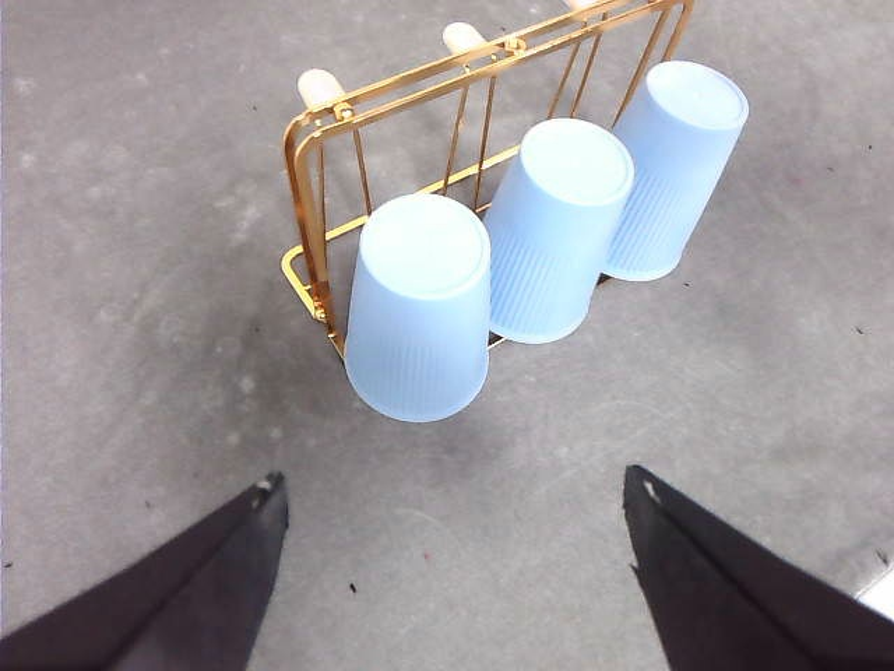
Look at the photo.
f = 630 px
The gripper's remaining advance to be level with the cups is 5.3 inches.
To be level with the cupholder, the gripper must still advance 7.9 inches.
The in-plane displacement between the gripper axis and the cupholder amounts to 2.8 inches to the left and 0.8 inches up.
